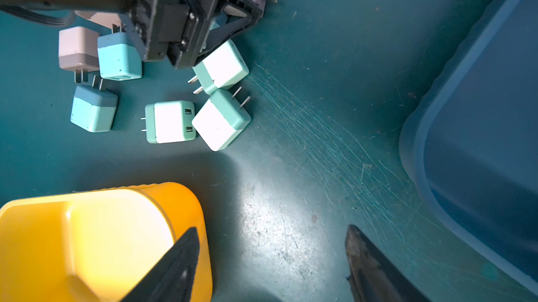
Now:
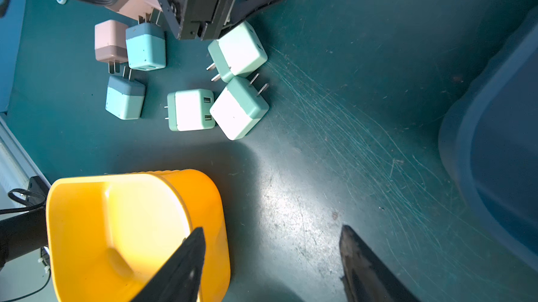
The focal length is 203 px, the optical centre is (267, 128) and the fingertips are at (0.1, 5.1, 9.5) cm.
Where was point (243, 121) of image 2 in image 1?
[227, 132]
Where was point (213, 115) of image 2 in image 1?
[195, 127]
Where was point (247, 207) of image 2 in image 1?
[229, 217]
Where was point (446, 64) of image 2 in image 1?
[402, 82]
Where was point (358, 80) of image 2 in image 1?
[332, 94]
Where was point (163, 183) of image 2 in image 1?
[143, 198]
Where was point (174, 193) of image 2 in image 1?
[156, 207]
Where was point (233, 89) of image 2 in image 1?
[217, 101]
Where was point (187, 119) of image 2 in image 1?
[167, 131]
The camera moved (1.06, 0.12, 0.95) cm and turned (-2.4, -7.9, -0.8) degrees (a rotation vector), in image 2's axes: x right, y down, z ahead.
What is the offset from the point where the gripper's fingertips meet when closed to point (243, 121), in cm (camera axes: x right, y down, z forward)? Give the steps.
Same point in image 1: (227, 132)
Lens distortion: small
With the camera's turn undone = (227, 132) rotated by (2.4, 7.9, 0.8) degrees = (255, 123)
Parallax in x = 255 - 243 = 12 px
Pixels from centre = 255 - 267 = -12 px
Depth = (focal length × move right - pixels from centre × move ahead) / parallax = (203 × 1.06 - (-12) × 0.95) / 12 = (215.18 - (-11.4)) / 12 = 226.58 / 12 = 18.9 cm
Right of the camera = (x - centre x) × depth / focal length = (243 - 267) × 18.9 / 203 = -2.2 cm
Down from the camera = (y - centre y) × depth / focal length = (121 - 128) × 18.9 / 203 = -0.7 cm
Offset = (right, down, depth) - fingertips = (-2.2, -0.7, 18.9) - (0.1, 5.1, 9.5) = (-2.3, -5.8, 9.4) cm
Between the fingers? no
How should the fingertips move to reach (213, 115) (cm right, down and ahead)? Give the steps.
Same point in image 1: (195, 127)
Lens distortion: small
With the camera's turn undone = (195, 127) rotated by (2.4, 7.9, 0.8) degrees = (225, 118)
Parallax in x = 225 - 213 = 12 px
Pixels from centre = 225 - 267 = -42 px
Depth = (focal length × move right - pixels from centre × move ahead) / parallax = (203 × 1.06 - (-42) × 0.95) / 12 = (215.18 - (-39.9)) / 12 = 255.08 / 12 = 21.3 cm
Right of the camera = (x - centre x) × depth / focal length = (213 - 267) × 21.3 / 203 = -5.7 cm
Down from the camera = (y - centre y) × depth / focal length = (115 - 128) × 21.3 / 203 = -1.4 cm
Offset = (right, down, depth) - fingertips = (-5.7, -1.4, 21.3) - (0.1, 5.1, 9.5) = (-5.8, -6.5, 11.8) cm
Between the fingers? no
